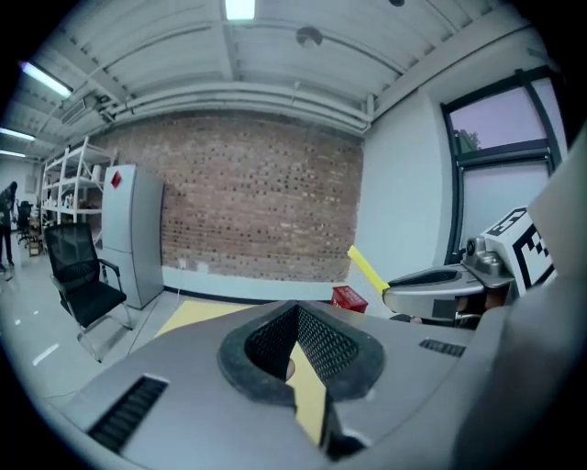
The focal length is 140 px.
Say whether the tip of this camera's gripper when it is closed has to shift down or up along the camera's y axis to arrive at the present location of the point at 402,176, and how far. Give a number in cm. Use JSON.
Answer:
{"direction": "up", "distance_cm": 60.9}

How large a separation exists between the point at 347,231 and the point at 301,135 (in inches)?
55.14

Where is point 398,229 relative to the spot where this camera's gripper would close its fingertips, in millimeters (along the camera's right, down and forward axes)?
(984, -83, 1042)

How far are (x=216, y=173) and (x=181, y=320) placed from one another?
1529 mm

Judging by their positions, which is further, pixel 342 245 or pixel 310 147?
pixel 342 245

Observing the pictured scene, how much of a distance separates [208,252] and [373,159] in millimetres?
2370

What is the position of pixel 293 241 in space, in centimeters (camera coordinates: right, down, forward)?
(-2.7, 10.9, 168.7)

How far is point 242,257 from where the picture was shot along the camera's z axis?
1586 millimetres

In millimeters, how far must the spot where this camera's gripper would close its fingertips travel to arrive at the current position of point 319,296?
1969

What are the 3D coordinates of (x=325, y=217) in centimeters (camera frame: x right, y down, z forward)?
(38.0, -20.3, 172.9)

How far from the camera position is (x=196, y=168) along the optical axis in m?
1.352

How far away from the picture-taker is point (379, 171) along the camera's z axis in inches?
56.40

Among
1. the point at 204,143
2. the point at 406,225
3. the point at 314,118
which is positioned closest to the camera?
the point at 406,225

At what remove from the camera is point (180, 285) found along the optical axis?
57.15 inches

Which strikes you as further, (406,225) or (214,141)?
(214,141)

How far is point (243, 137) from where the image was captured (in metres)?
1.412

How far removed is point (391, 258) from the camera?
1.208 metres

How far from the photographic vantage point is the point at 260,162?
149.7 centimetres

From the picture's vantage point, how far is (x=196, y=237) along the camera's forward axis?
144.9 cm

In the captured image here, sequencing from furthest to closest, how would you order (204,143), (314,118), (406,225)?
1. (314,118)
2. (204,143)
3. (406,225)

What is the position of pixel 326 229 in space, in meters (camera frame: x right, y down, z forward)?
(0.409, -0.040, 1.753)

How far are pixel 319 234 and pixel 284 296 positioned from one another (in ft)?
3.077

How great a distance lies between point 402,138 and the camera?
1056 millimetres

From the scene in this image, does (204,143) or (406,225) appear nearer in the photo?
(406,225)

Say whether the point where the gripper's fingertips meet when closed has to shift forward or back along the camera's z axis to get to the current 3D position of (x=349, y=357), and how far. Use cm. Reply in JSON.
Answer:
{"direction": "back", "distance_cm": 6.2}

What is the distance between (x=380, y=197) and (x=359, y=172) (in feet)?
1.848

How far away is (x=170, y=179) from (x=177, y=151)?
1.179ft
